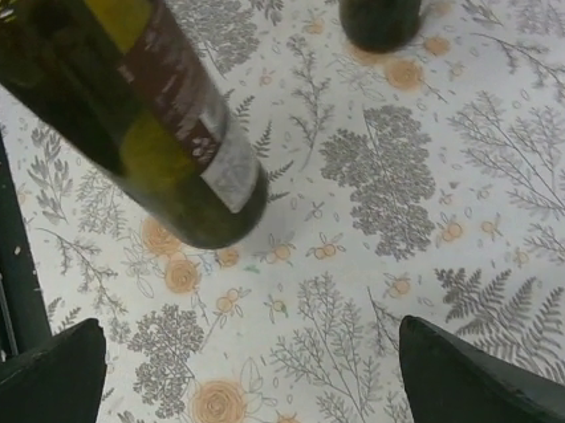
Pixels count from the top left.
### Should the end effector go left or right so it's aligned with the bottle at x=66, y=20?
left

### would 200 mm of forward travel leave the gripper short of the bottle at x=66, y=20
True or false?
false

